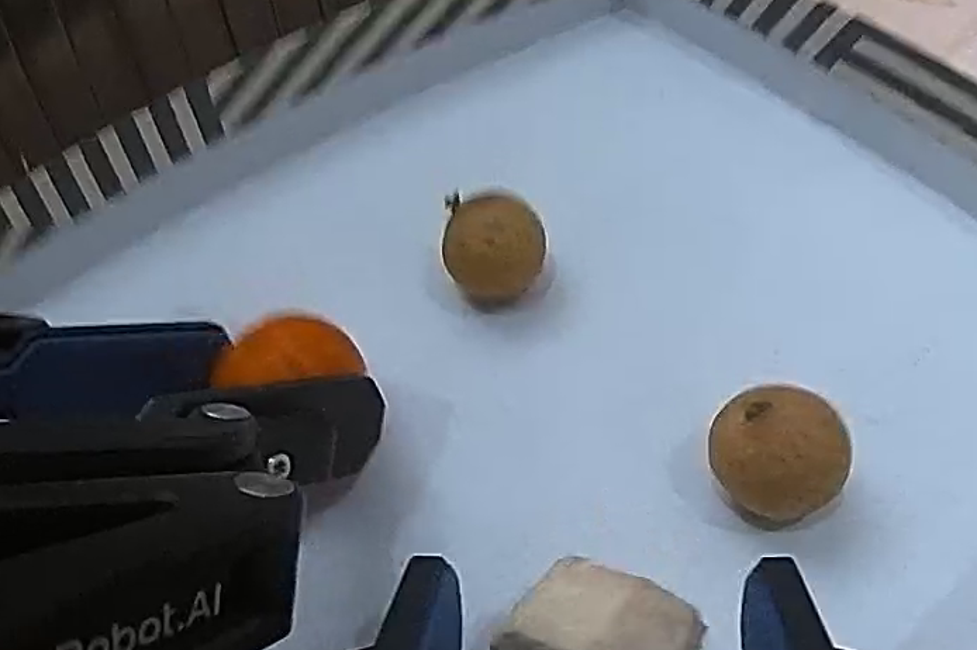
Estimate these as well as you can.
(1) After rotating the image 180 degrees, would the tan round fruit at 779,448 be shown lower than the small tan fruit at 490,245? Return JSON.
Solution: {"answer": "no"}
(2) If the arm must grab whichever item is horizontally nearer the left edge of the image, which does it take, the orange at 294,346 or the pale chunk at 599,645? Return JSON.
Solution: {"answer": "the orange"}
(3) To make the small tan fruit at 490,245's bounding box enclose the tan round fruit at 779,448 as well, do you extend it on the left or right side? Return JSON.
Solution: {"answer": "right"}
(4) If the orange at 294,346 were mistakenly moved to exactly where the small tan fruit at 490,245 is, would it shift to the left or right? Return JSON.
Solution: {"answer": "right"}
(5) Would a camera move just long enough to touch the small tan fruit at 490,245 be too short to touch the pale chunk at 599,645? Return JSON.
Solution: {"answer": "no"}
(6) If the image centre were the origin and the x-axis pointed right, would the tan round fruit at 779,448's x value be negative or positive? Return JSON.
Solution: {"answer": "positive"}
